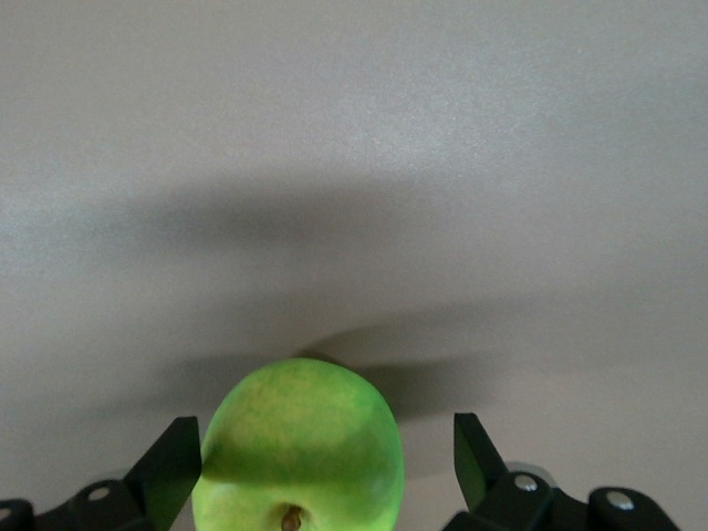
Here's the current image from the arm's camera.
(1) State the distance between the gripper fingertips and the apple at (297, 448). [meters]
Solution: 0.02 m.
